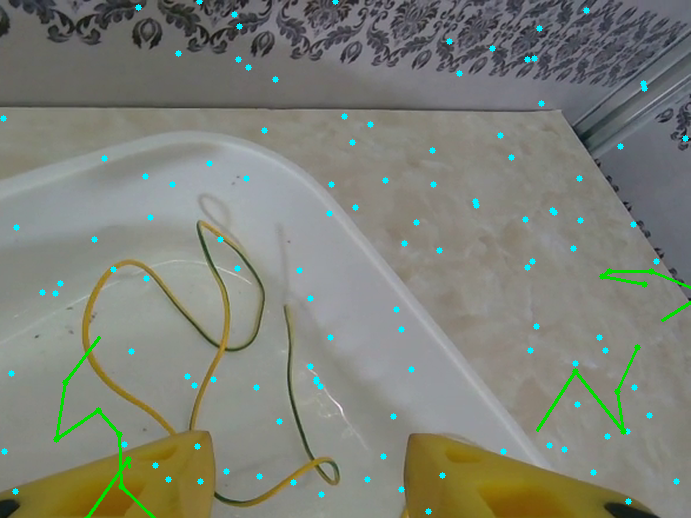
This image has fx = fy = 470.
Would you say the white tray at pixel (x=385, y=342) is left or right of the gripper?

From what I can see, right.

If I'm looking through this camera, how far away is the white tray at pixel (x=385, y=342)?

I'd estimate 182 millimetres.

